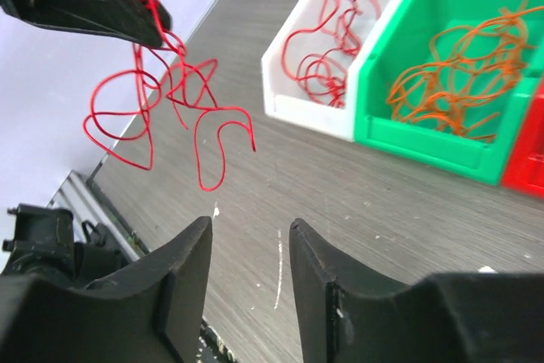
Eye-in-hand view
Question: How far left or right of the fingertips is the white bin at (289, 106) (metres)?
Answer: Right: 0.041 m

Question: Depth reading at the white bin at (289, 106) (metres)?
Answer: 0.359 m

